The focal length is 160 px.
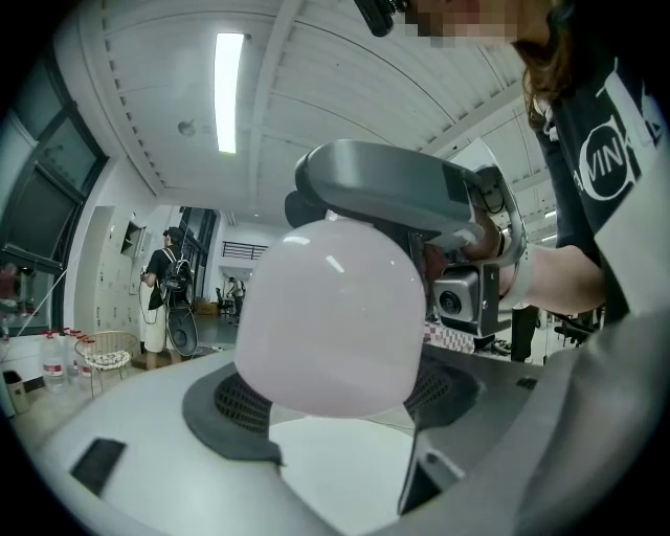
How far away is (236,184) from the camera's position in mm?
2220

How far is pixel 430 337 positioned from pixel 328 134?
2560 millimetres

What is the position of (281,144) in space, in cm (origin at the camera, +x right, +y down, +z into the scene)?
(-67.8, -152.2, 162.8)

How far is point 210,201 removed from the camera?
231.1 cm

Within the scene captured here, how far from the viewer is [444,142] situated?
1.342 m

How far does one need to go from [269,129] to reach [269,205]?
1687 mm

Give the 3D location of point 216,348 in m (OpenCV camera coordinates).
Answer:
(-1.825, 1.252, 1.921)

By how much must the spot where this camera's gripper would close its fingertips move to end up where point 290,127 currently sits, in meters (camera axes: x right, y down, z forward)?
(-0.511, -1.620, 1.284)

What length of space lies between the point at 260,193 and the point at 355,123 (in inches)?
77.53

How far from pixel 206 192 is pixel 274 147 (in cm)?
170.7

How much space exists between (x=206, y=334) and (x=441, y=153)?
4.806 m

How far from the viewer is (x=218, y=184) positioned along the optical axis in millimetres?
2147

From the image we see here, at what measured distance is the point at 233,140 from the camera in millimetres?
1154

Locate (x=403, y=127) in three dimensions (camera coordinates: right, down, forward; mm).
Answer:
(772, -1584, 1360)

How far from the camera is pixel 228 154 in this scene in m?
1.617

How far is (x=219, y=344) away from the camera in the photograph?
2.064m

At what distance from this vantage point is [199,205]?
2.223 metres

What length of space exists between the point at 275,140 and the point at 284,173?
0.579 m

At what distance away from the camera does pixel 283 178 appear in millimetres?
2228
